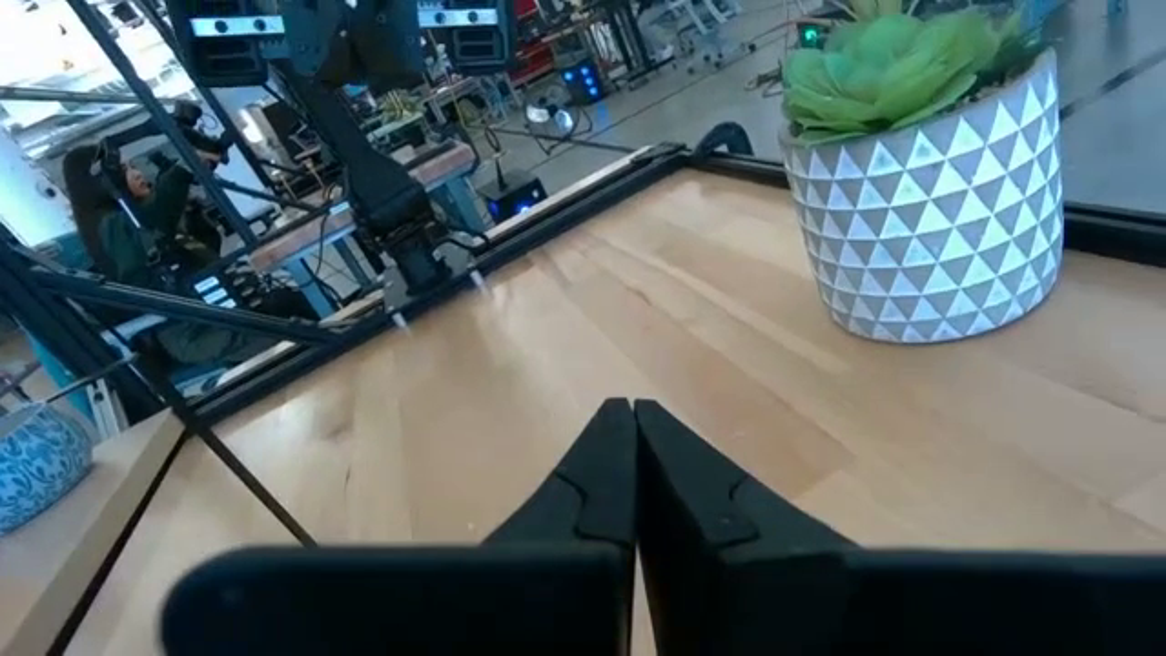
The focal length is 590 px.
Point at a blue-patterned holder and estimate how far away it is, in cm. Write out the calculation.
Location: (46, 445)
Edges: (46, 405), (46, 507)
Span in the image = 507 − 405 = 102 px
Real span ≈ 4.6 cm
Distance = focal length × real span / span in the image = 590 × 4.6 / 102 = 26.6 cm
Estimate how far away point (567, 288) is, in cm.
60.9
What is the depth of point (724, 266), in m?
0.507
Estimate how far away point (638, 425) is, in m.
0.092
